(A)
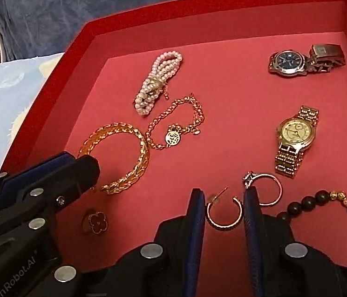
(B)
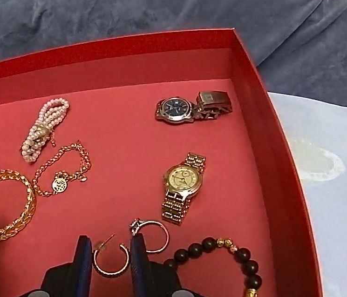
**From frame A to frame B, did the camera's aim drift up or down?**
up

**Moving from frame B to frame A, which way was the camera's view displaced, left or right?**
left

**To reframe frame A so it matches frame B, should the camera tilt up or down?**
up

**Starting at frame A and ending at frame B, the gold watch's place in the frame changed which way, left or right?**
left

